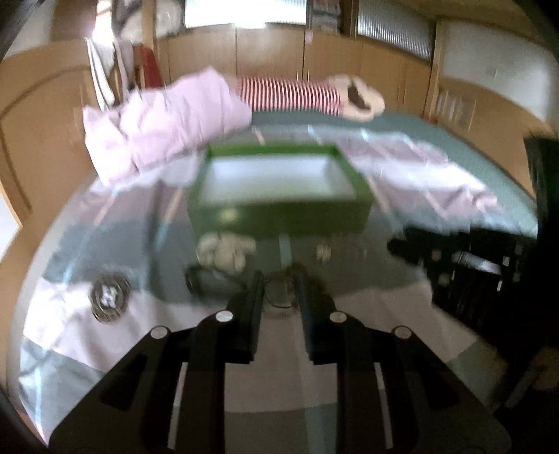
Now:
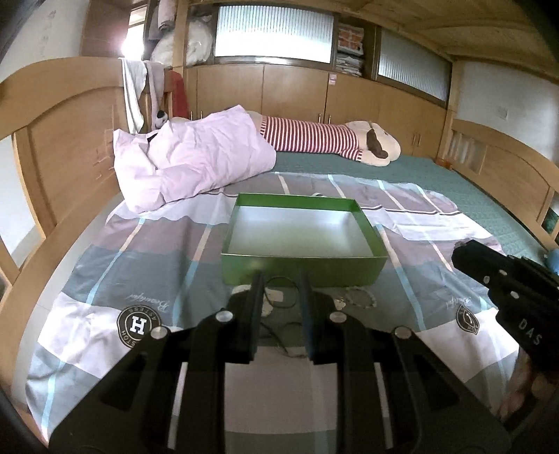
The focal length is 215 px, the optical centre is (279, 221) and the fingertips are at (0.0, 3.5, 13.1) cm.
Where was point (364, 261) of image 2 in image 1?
[350, 206]
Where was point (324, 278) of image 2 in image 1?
[304, 224]
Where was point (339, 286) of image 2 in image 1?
[323, 234]
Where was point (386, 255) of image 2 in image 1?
[373, 200]
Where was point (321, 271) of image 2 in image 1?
[300, 215]
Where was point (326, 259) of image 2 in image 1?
[307, 205]
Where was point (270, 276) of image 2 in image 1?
[244, 225]
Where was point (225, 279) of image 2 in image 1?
[196, 235]
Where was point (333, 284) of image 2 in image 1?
[316, 231]
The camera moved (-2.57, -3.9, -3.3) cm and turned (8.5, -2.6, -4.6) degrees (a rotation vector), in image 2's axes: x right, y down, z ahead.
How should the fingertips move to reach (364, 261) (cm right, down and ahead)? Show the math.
Match in image 1: (350, 206)
Lens distortion: too large to triangulate
Estimated depth ≈ 32.3 cm
Right of the camera ≈ 13.7 cm
Down from the camera ≈ 6.3 cm
From the fingertips = (right, down, depth) - fingertips = (13.7, 6.3, 32.3) - (0.0, 3.5, 13.1) = (13.7, 2.8, 19.2) cm
Is that point where the fingertips would close? no
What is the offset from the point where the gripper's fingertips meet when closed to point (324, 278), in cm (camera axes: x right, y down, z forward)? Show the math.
Match in image 1: (304, 224)
Lens distortion: too large to triangulate
Estimated depth ≈ 34.4 cm
Right of the camera ≈ 7.5 cm
Down from the camera ≈ 9.5 cm
From the fingertips = (right, down, depth) - fingertips = (7.5, 9.5, 34.4) - (0.0, 3.5, 13.1) = (7.5, 6.0, 21.3) cm
Is that point where the fingertips would close? no
